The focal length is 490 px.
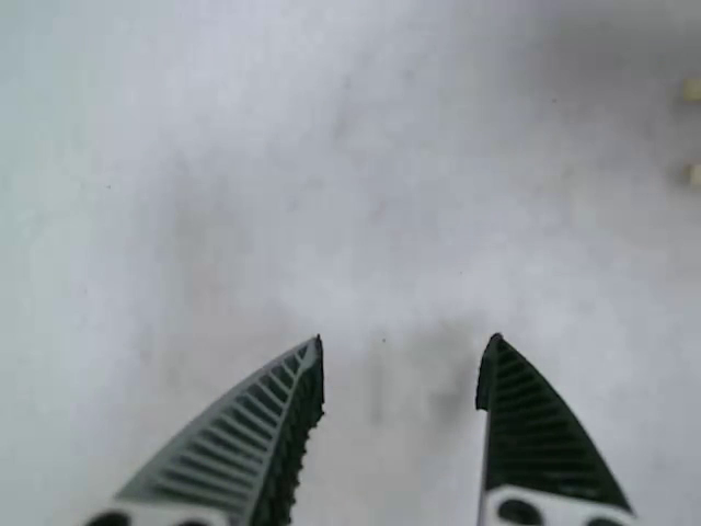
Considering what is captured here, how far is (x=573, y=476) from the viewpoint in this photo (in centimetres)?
7.9

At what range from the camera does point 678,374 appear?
0.385 ft

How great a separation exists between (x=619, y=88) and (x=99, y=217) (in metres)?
0.177

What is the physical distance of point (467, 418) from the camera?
0.133 metres

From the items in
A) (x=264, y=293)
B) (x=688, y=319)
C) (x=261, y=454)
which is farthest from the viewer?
(x=264, y=293)

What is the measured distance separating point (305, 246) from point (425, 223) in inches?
1.52

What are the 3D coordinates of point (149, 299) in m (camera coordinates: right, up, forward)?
(-0.071, -0.013, 0.175)

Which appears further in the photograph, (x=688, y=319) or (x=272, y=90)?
(x=272, y=90)

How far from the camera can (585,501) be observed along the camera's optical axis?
74mm

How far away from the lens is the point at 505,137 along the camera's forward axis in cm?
13.9

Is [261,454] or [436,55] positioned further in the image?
[436,55]

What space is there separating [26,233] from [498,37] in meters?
0.189

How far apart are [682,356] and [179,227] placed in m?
0.154

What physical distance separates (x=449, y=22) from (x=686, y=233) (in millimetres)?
88

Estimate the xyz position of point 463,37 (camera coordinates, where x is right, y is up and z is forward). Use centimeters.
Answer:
(3.4, 6.6, 14.6)

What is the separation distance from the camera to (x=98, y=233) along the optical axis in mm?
186

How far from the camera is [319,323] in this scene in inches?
5.94

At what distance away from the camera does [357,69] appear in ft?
0.515

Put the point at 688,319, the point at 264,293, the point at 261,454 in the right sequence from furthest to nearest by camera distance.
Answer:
the point at 264,293 > the point at 688,319 > the point at 261,454

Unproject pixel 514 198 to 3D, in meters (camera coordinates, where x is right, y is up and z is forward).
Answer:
(0.045, 0.017, 0.136)

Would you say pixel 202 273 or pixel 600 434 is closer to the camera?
pixel 600 434

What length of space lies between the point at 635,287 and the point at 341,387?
83mm

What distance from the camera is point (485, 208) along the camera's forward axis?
0.138 m
